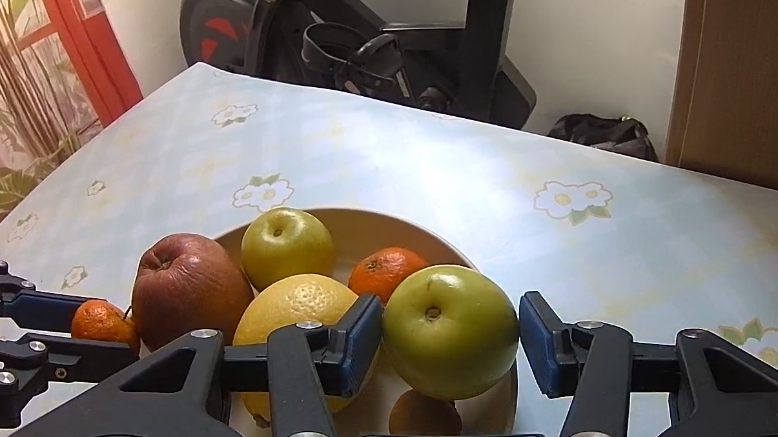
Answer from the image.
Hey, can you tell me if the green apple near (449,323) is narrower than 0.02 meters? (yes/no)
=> No
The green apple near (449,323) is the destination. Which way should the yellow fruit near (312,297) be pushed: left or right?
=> Right
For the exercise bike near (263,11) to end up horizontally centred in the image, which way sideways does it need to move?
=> Right
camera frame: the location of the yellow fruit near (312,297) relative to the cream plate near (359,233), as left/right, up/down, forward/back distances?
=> 0.004 meters left / 0.018 meters down / 0.073 meters back
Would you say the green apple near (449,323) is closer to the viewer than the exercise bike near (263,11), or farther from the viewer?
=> Closer
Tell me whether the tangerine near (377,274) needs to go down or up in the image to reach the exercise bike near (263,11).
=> Up
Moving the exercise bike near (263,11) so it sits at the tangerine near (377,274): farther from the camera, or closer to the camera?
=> Closer
